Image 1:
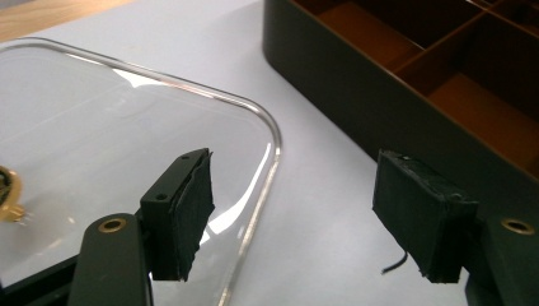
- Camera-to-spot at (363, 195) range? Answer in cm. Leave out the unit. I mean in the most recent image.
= 17.4
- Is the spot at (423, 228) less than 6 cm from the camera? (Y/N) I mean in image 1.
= N
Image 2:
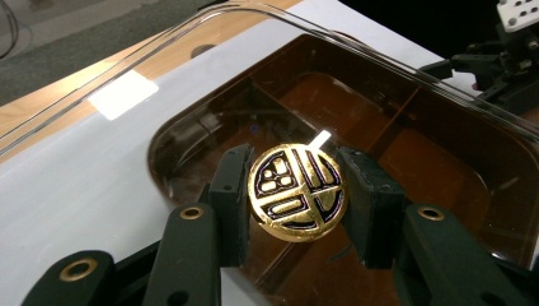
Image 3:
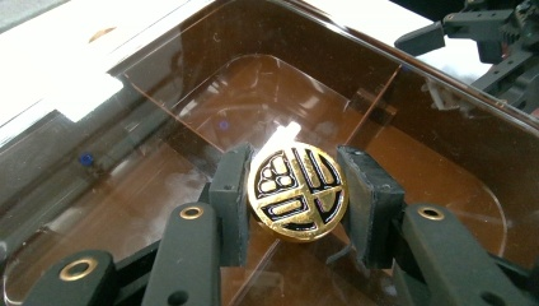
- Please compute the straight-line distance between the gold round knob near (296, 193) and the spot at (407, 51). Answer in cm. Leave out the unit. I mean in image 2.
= 40.6
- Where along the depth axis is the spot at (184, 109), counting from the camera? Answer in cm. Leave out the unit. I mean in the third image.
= 21.4
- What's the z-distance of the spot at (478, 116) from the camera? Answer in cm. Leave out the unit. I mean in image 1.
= 21.0
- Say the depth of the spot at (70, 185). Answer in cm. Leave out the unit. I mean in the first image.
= 16.6
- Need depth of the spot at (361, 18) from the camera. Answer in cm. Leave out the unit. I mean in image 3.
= 29.2
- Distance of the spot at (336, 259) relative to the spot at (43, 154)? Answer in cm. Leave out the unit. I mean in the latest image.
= 17.4
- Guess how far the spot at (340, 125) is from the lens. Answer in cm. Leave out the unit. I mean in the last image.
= 21.7
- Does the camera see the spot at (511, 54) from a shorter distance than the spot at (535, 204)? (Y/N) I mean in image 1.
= N
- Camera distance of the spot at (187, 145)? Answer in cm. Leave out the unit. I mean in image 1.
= 18.6
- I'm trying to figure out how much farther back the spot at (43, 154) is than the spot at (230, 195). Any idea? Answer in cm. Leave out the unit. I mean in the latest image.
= 7.1
